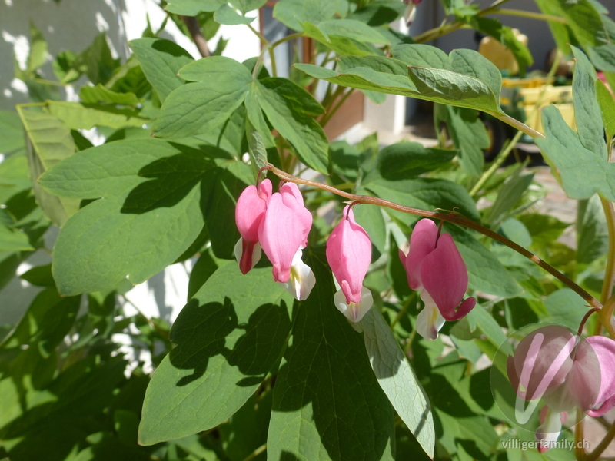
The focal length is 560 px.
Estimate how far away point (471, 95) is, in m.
0.110
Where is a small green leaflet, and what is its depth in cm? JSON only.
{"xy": [216, 354], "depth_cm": 14.3}
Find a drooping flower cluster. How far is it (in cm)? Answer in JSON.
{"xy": [348, 257], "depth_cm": 13.0}
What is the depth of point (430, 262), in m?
0.135
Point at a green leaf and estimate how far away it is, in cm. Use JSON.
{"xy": [423, 80], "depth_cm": 10.7}
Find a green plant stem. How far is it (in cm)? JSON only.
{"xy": [444, 217], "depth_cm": 13.2}
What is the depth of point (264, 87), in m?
0.162
